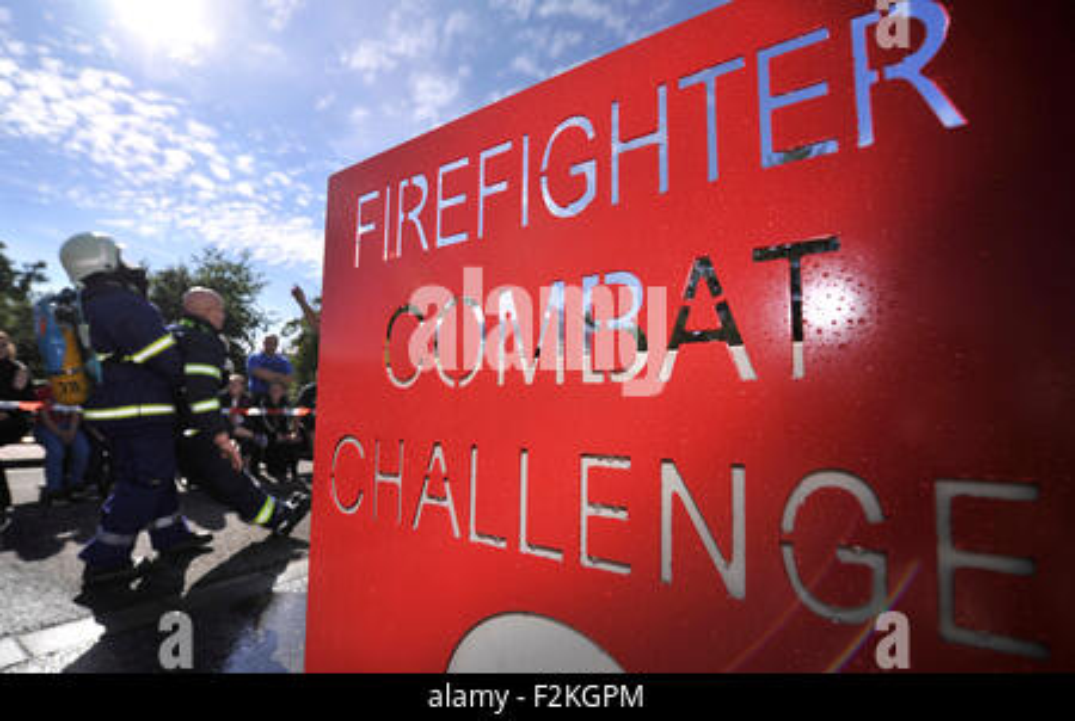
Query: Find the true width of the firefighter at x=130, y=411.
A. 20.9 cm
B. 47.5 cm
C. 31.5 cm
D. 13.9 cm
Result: B
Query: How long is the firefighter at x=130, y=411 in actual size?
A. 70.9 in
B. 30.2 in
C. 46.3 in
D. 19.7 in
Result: A
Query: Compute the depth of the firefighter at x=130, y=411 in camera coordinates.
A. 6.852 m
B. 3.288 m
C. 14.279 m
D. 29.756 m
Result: B
